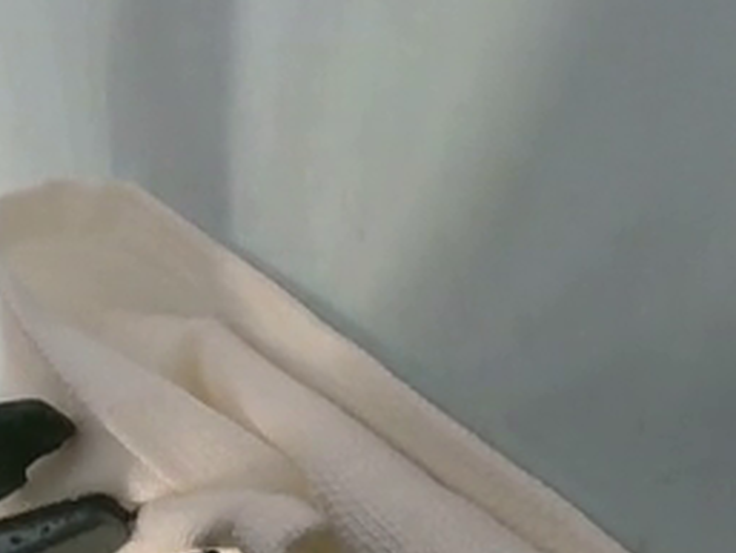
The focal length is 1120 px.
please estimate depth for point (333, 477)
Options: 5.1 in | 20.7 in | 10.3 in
5.1 in
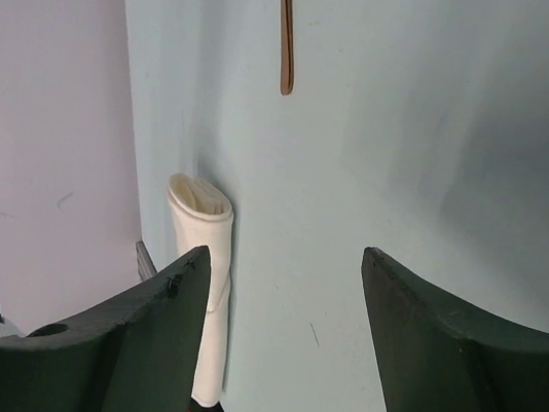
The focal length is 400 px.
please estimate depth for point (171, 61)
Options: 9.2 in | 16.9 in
16.9 in
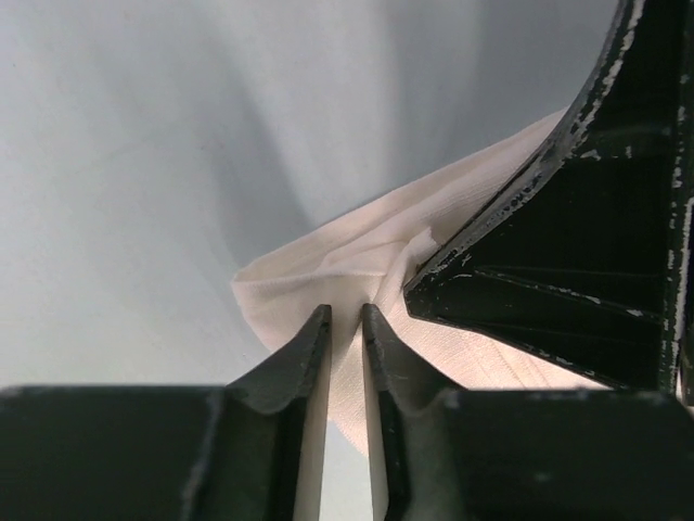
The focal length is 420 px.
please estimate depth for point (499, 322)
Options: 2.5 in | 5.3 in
5.3 in
